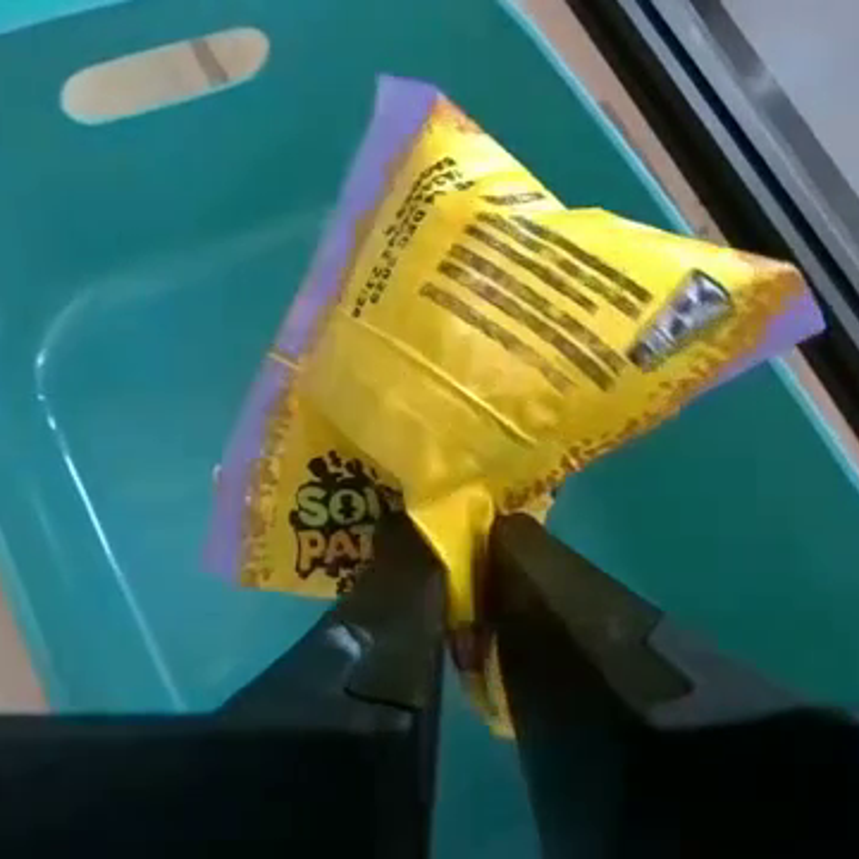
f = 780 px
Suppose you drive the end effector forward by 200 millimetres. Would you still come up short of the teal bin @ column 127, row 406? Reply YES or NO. NO
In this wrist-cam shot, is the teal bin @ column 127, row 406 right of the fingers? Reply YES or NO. NO
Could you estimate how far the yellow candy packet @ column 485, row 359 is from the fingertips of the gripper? It measures 31 millimetres.
